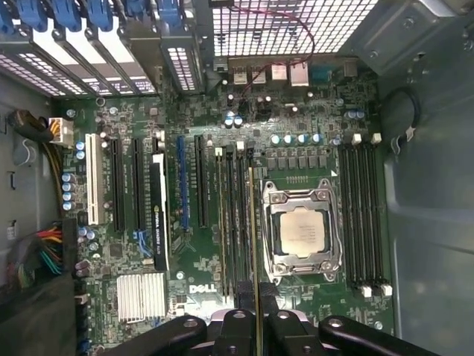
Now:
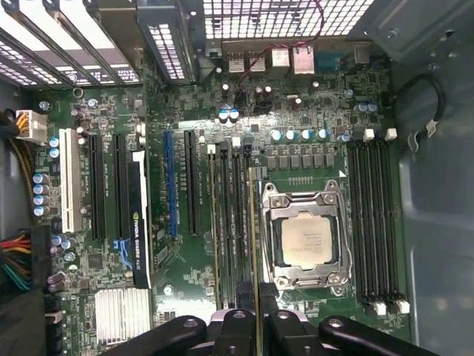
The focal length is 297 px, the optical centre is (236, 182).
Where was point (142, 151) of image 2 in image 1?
[161, 154]
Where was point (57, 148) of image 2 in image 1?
[83, 150]
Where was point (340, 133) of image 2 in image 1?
[332, 137]
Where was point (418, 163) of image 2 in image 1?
[400, 164]
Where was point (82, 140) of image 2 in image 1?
[105, 144]
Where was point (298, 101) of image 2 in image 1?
[295, 109]
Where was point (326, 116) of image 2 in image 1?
[320, 122]
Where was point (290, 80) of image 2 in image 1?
[287, 91]
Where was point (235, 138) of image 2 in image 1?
[239, 142]
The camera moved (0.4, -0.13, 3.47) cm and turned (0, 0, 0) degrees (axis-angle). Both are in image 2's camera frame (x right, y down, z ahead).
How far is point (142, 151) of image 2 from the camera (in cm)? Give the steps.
In image 1: (161, 154)
Lens distortion: small
With the camera's turn undone = (161, 154) rotated by (0, 0, 0) degrees = (161, 154)
Shift in x = 161 - 142 = 19 px
Pixels from centre = 161 - 236 = -75 px
Depth = (focal length * move right - pixels from centre * move ahead) / shift = (297 * 0.4 - (-75) * 3.47) / 19 = (118.8 - (-260.25)) / 19 = 379.05 / 19 = 19.9 cm
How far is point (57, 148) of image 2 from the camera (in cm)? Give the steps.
In image 1: (83, 150)
Lens distortion: small
With the camera's turn undone = (83, 150) rotated by (0, 0, 0) degrees = (83, 150)
Shift in x = 83 - 57 = 26 px
Pixels from centre = 83 - 236 = -153 px
Depth = (focal length * move right - pixels from centre * move ahead) / shift = (297 * 0.4 - (-153) * 3.47) / 26 = (118.8 - (-530.91)) / 26 = 649.71 / 26 = 25.0 cm
